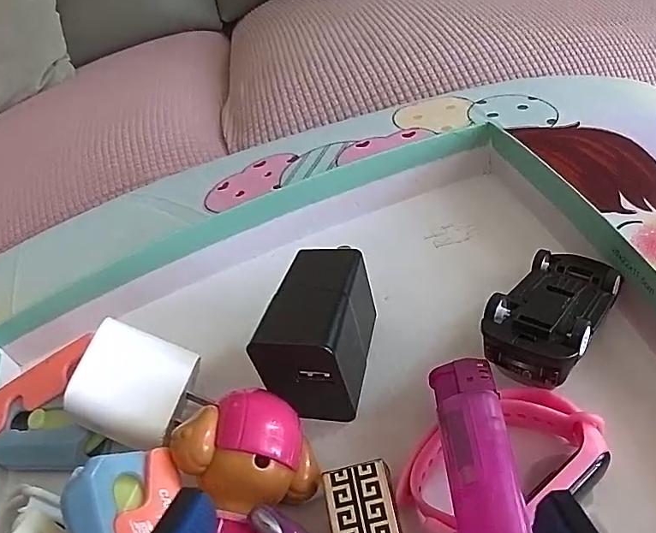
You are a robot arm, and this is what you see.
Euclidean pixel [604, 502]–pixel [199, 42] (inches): 32.1
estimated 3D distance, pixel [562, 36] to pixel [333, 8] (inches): 11.1
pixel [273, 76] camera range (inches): 19.5
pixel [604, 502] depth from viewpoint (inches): 5.5
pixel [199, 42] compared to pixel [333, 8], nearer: pixel [333, 8]
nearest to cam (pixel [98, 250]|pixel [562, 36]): pixel [98, 250]
